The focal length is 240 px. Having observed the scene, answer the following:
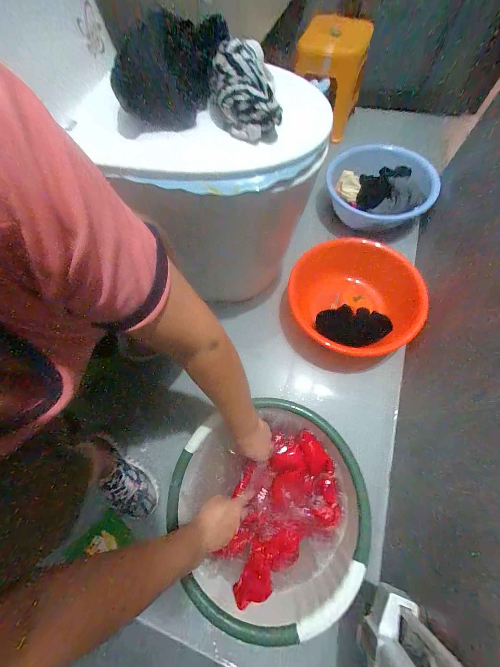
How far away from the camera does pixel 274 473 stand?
20.26 inches

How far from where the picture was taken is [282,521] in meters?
0.486

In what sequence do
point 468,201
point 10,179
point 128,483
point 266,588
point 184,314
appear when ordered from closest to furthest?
1. point 10,179
2. point 184,314
3. point 266,588
4. point 128,483
5. point 468,201

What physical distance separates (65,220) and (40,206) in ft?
0.042

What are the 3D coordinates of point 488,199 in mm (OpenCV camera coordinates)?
(681, -382, 679)

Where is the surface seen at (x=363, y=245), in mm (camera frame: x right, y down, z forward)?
(319, -248, 670)

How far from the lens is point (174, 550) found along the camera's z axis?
350 mm

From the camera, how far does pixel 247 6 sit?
29.5 cm

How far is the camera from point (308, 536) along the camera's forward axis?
1.548 feet

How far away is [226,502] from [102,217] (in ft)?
1.580

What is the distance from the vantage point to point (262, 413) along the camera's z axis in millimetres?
525

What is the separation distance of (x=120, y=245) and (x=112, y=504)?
586mm

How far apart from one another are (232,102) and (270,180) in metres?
0.128

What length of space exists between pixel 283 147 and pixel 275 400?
0.792 m

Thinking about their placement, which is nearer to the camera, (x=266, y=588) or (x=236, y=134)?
(x=236, y=134)

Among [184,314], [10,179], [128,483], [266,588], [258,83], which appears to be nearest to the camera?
[10,179]

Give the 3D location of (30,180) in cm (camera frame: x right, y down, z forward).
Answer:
(-12.3, -8.6, 13.4)

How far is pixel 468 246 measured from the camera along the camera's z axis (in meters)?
0.796

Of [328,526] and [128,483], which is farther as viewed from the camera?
[128,483]

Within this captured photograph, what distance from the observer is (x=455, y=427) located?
0.633 m

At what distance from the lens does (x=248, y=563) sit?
45.8 cm

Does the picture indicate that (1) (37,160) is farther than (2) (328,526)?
No

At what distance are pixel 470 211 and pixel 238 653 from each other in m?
1.238
